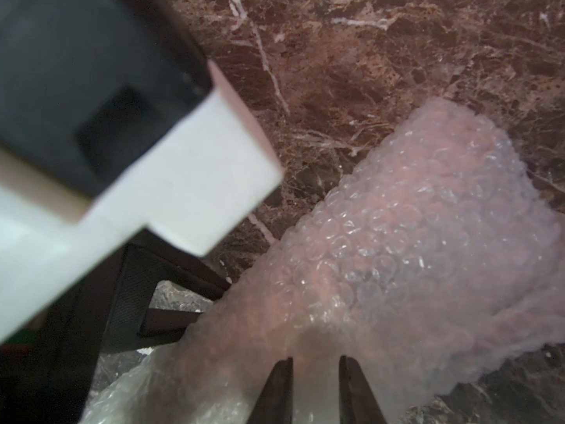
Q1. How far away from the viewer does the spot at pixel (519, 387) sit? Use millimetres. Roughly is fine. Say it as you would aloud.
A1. one hundred fifteen millimetres

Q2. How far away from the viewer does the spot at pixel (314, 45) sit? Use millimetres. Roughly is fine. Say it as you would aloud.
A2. one hundred ninety-seven millimetres

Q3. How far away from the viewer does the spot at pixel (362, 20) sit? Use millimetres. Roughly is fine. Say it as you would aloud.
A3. one hundred eighty-nine millimetres

